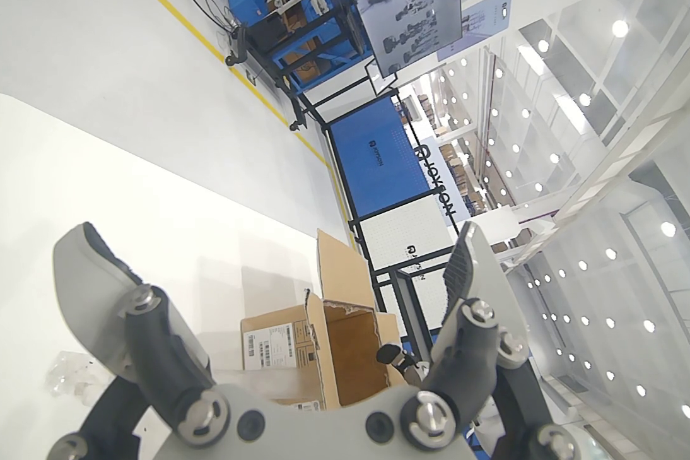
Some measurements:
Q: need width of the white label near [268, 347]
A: I'd say 6 cm.
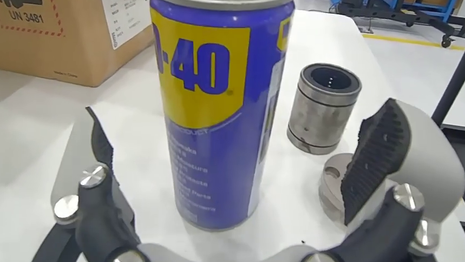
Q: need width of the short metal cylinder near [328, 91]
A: I'd say 5 cm.
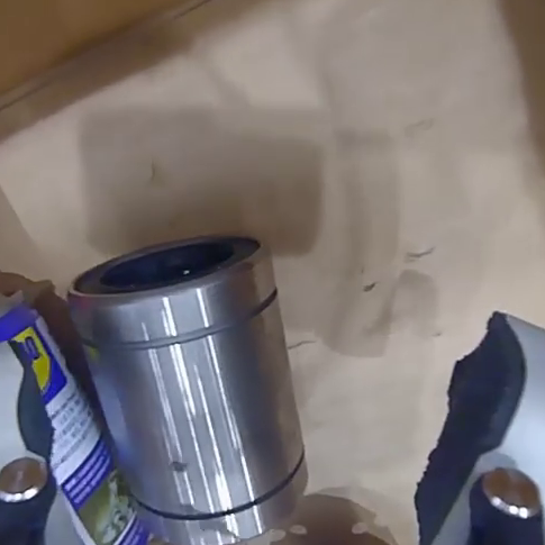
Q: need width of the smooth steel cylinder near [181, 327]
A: I'd say 5 cm.
